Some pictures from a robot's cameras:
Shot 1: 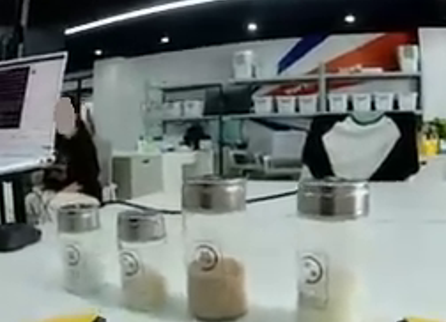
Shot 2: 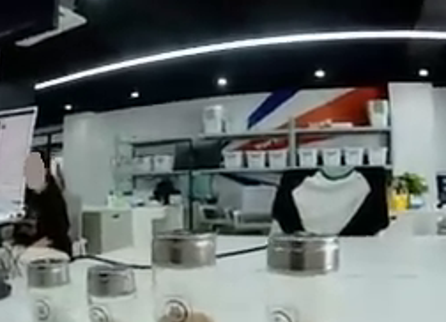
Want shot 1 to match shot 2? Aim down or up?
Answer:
Up
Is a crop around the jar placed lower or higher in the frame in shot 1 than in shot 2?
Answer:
Higher
